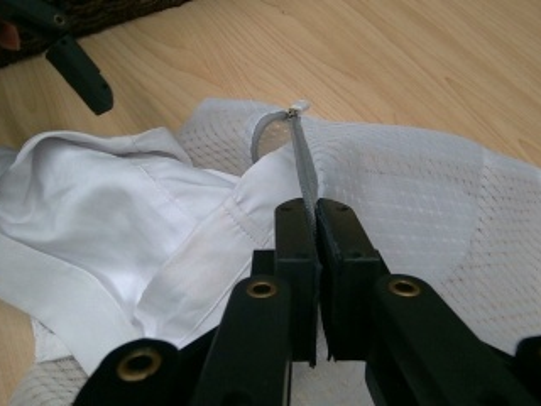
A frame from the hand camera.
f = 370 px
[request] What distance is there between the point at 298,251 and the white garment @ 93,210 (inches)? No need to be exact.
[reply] 6 in
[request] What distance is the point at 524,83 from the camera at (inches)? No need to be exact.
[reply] 12 in
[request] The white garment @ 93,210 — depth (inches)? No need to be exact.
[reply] 8 in
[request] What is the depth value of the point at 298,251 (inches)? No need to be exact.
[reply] 3 in
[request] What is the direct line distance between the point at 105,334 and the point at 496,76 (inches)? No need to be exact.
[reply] 13 in
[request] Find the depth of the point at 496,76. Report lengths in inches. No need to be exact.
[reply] 12 in
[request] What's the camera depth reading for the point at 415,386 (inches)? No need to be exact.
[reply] 2 in
